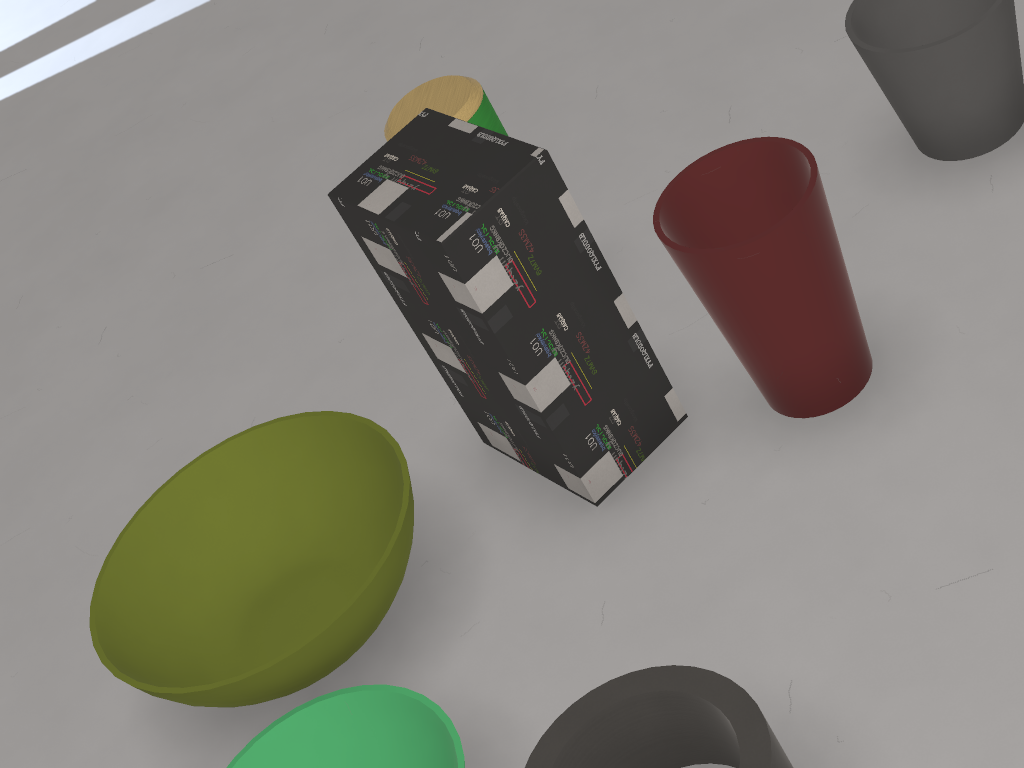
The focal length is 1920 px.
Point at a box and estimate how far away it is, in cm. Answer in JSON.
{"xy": [511, 300], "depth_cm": 81.1}
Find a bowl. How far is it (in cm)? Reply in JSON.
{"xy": [258, 563], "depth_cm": 94.2}
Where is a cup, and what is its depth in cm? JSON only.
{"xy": [771, 273], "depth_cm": 79.6}
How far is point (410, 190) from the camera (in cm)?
82.0
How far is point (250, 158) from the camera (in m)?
1.259
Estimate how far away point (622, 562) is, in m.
0.847
